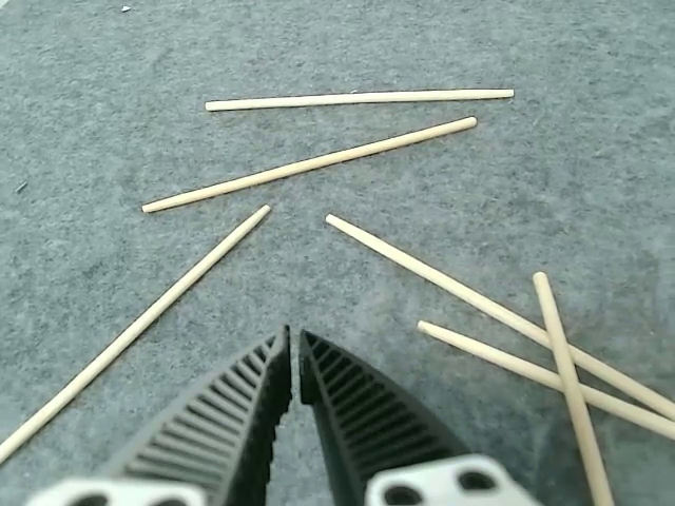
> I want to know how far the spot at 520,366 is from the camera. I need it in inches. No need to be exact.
Its depth is about 6 inches.
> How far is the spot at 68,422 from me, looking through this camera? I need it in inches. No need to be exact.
It's roughly 6 inches from the lens.
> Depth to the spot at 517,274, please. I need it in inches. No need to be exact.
That's 7 inches.
